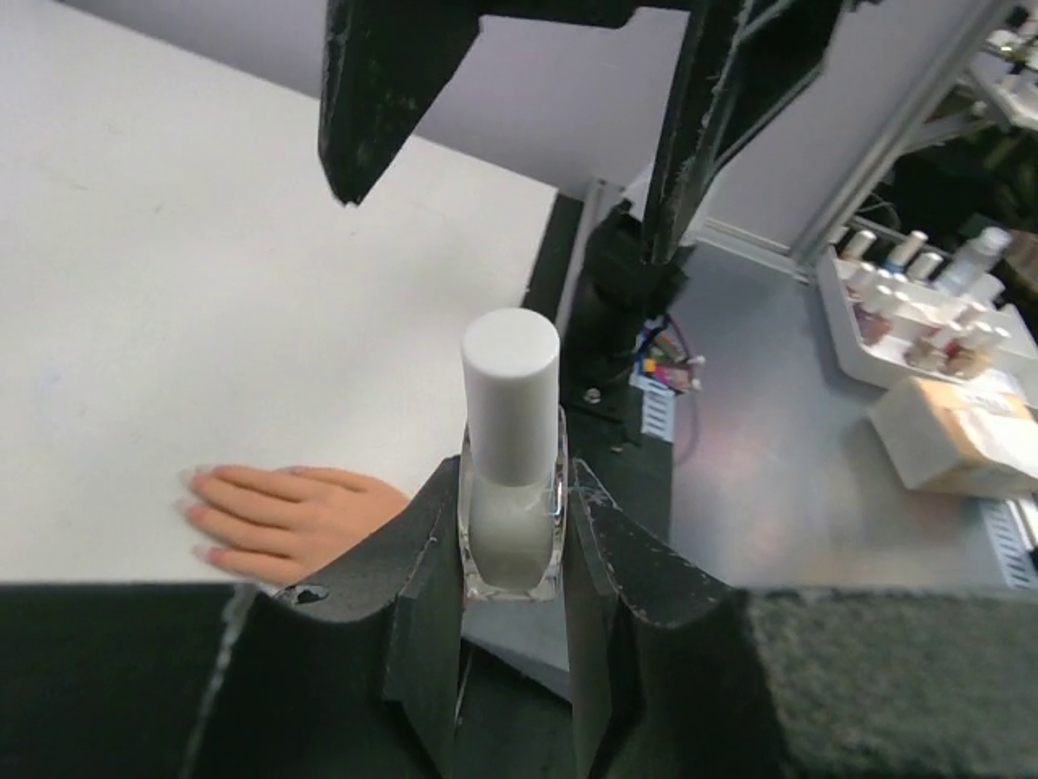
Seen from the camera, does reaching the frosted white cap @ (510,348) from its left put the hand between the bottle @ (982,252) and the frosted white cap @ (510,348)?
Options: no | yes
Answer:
no
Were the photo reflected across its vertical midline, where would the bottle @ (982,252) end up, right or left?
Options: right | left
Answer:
left
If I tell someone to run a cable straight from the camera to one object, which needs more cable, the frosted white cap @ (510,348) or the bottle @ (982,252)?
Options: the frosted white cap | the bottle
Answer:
the bottle
